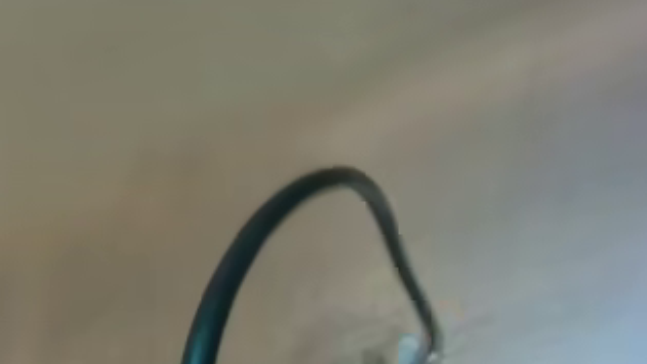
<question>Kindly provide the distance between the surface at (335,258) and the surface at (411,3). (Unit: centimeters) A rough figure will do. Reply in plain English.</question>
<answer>Just about 24cm.</answer>
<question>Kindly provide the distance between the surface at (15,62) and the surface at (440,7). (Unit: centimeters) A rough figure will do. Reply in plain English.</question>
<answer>Just about 41cm.</answer>
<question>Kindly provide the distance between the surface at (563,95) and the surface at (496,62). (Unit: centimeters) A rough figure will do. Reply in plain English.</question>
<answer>Just about 7cm.</answer>
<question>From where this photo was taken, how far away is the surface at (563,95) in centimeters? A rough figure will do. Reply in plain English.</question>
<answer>Depth: 63cm.</answer>
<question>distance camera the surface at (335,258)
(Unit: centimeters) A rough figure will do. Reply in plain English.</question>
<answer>About 64cm.</answer>
